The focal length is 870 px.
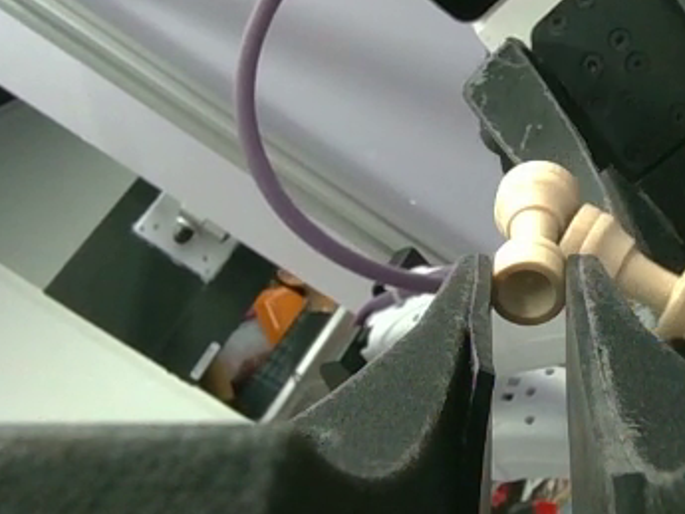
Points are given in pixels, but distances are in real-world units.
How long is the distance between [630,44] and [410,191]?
560 mm

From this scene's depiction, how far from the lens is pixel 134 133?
3.258ft

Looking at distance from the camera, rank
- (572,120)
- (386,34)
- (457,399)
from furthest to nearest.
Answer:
1. (386,34)
2. (572,120)
3. (457,399)

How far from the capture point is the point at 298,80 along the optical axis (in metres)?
0.756

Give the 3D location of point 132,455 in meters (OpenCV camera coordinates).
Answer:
(-0.008, 0.008, 0.037)

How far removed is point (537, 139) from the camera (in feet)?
0.703

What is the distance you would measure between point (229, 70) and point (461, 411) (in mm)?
721

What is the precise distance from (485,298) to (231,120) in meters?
0.699

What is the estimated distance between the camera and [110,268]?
4.043 feet

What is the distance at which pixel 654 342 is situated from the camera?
0.097 m

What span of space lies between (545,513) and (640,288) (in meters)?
0.854

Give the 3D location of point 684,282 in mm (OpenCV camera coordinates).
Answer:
(71, 6, 172)

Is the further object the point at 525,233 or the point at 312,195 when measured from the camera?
the point at 312,195

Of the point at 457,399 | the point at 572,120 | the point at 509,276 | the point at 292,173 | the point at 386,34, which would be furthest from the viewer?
the point at 292,173

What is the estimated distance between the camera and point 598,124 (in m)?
0.220

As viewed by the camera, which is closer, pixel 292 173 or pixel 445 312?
pixel 445 312

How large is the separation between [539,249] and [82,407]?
346.3 centimetres

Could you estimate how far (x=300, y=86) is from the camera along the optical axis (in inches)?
29.89

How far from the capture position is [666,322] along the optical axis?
16.8 centimetres

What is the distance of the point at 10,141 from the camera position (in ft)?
13.109

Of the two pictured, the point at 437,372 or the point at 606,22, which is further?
the point at 606,22

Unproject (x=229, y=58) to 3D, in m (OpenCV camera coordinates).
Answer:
(-0.094, -0.171, 0.770)

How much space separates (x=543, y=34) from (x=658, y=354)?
151 mm
